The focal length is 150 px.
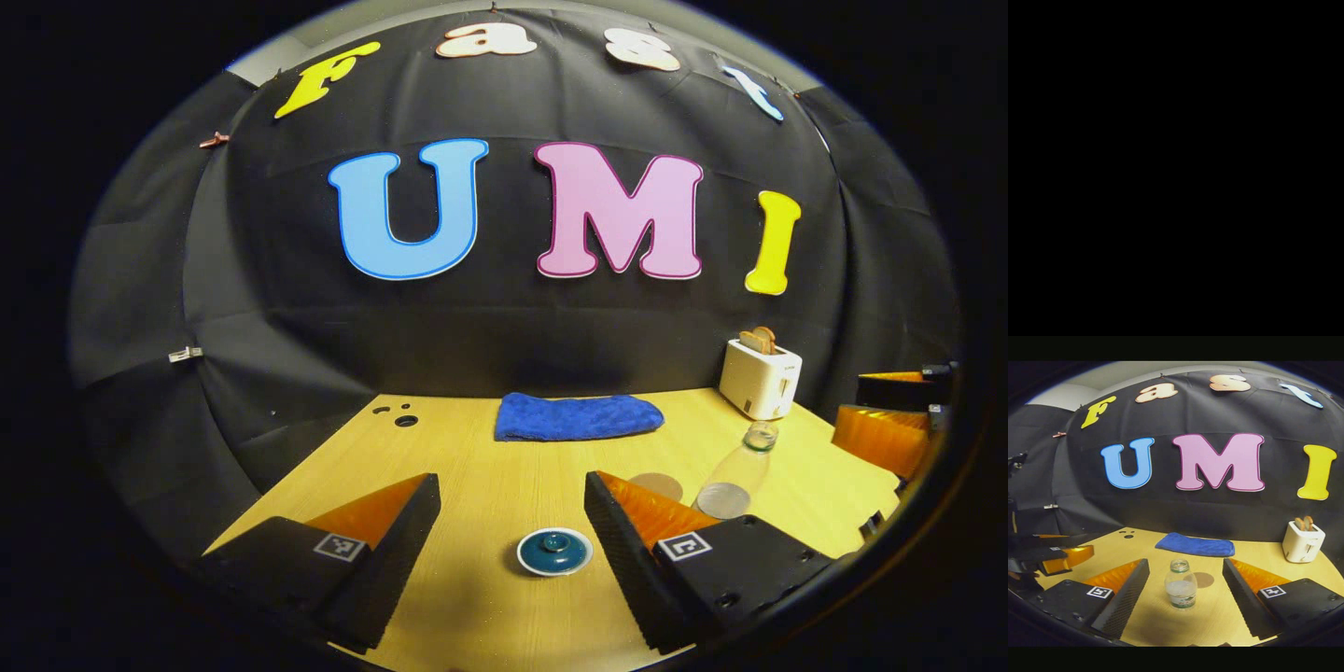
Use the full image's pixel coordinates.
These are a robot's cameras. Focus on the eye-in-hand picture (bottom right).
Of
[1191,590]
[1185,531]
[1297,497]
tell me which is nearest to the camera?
[1191,590]

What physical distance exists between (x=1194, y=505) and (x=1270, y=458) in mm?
434

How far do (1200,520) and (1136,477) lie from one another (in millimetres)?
422

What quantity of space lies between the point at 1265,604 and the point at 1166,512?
0.752 meters

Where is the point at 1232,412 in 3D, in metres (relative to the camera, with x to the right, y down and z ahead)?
(0.246, -0.482, 0.552)

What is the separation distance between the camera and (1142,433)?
0.726m

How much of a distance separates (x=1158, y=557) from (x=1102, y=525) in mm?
499

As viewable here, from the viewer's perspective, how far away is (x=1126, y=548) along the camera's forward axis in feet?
2.311

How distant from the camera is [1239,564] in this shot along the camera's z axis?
0.123 meters

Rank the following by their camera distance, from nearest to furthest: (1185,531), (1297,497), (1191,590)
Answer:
(1191,590), (1297,497), (1185,531)

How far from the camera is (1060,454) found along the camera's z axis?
0.732 meters

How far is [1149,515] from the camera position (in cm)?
83.7

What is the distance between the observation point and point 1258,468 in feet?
1.906

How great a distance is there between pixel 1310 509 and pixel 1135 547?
89.2 centimetres

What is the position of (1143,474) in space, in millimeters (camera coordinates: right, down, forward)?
(-172, -177, 787)

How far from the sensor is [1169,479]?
75.0cm

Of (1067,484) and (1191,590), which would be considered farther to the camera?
(1067,484)

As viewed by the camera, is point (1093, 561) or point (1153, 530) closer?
point (1093, 561)

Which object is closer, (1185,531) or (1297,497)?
(1297,497)

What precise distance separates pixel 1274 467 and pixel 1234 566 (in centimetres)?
62.3

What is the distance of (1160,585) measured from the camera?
1.388 ft

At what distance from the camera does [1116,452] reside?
0.782m

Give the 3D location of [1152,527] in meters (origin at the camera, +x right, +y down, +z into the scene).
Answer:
(-0.134, 0.149, 0.856)
